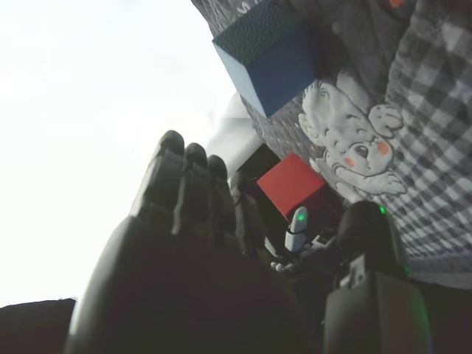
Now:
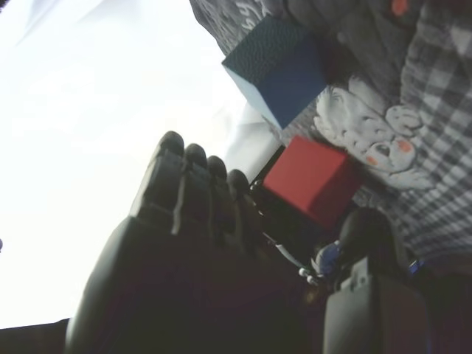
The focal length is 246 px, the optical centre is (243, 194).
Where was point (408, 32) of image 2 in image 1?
[401, 25]
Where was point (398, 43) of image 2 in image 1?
[391, 36]
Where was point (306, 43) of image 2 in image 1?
[300, 30]
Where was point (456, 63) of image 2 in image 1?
[444, 60]
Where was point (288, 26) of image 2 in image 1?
[284, 12]
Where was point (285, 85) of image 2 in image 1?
[275, 71]
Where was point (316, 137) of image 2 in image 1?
[298, 136]
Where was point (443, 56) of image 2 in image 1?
[432, 52]
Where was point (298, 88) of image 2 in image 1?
[287, 77]
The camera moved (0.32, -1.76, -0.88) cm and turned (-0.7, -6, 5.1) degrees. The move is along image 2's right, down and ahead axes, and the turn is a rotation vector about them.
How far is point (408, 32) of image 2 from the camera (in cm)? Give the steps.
Same point in image 1: (401, 25)
Lens distortion: too large to triangulate
Depth: about 14.6 cm
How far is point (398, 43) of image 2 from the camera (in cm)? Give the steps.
Same point in image 1: (391, 36)
Lens distortion: too large to triangulate
Depth: about 15.6 cm
